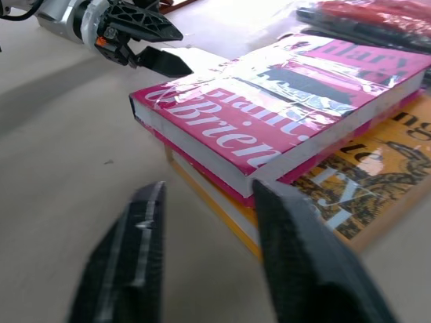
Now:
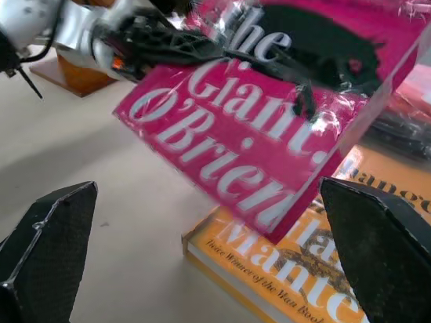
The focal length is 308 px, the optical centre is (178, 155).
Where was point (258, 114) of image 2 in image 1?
moved
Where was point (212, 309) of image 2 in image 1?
[222, 241]
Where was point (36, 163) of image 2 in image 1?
[42, 107]
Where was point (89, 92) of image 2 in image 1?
hidden
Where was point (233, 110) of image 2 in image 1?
moved
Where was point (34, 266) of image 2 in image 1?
on the gripper
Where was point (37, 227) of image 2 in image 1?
on the gripper
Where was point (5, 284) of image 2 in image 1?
on the gripper
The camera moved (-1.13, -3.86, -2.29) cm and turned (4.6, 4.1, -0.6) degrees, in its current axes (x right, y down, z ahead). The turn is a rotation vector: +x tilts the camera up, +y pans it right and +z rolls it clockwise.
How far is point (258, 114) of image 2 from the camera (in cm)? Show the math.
Same point in image 1: it moved, so can't triangulate
Estimated depth ≈ 16.8 cm
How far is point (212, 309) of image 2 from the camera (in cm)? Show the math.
Same point in image 1: (222, 241)
Lens distortion: small
Without the rotation = (222, 241) rotated by (-4.6, -4.1, 0.6) degrees = (199, 268)
Shift in y = 268 − 309 = -41 px
Pixels from centre = 268 − 155 = 113 px
Depth = (focal length × move down − pixels from centre × move ahead) / shift = (308 × (-3.86) − 113 × (-2.29)) / (-41) = (-1188.88 − (-258.77)) / (-41) = -930.11 / (-41) = 22.7 cm
